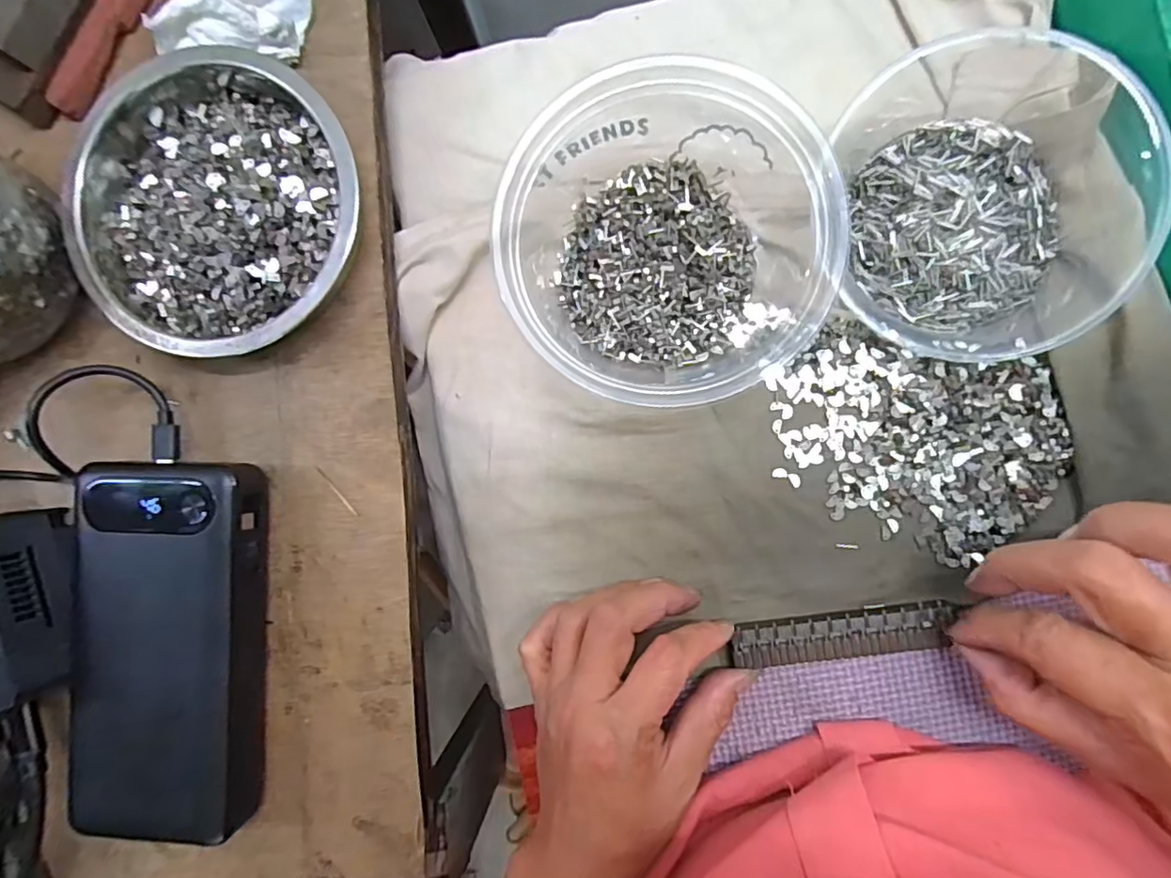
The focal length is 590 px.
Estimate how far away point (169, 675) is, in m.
0.240
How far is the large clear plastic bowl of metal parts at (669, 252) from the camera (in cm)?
25.2
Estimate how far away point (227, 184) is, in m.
0.231
